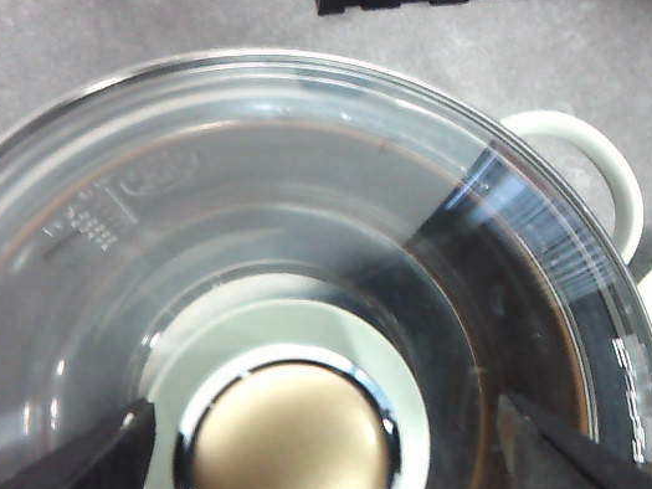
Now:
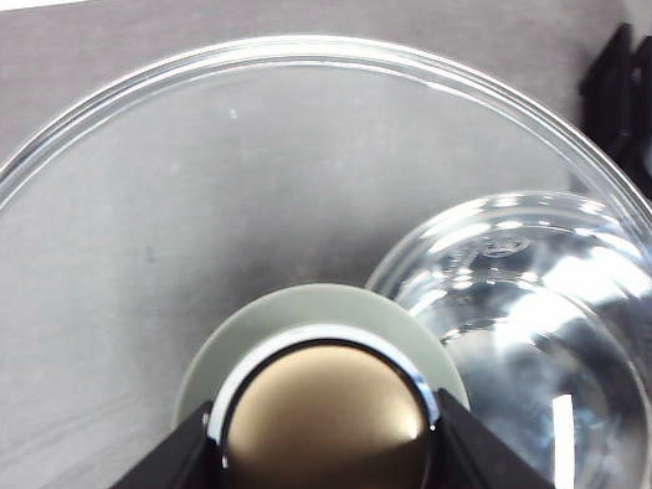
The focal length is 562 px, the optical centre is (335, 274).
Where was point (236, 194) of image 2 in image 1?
out of view
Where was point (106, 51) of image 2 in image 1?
out of view
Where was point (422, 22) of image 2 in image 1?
out of view
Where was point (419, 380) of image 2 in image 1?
moved
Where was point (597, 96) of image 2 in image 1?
out of view
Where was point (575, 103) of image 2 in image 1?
out of view
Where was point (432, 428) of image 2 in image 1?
on the gripper
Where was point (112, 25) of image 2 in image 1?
out of view
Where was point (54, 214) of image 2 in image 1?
out of view
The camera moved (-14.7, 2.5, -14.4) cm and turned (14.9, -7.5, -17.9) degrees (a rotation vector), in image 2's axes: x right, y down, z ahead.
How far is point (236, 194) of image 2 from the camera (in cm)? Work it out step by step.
Same point in image 1: out of view, so can't triangulate
Depth by eye ≈ 49.0 cm
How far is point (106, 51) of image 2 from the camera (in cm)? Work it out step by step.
Same point in image 1: out of view, so can't triangulate
Depth by eye ≈ 54.7 cm
